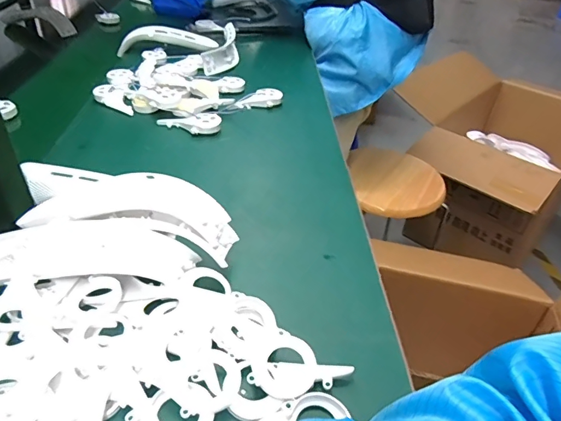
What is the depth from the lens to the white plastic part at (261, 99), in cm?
70.5
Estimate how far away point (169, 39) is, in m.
0.875
